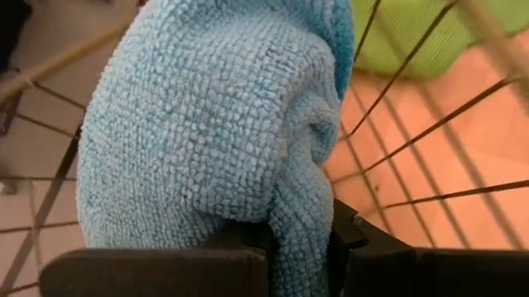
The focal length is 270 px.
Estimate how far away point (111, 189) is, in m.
0.079
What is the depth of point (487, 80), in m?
0.180
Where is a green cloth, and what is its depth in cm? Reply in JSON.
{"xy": [410, 15], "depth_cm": 16.4}
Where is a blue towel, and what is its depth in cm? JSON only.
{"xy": [210, 126], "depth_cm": 7.0}
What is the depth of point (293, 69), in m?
0.071
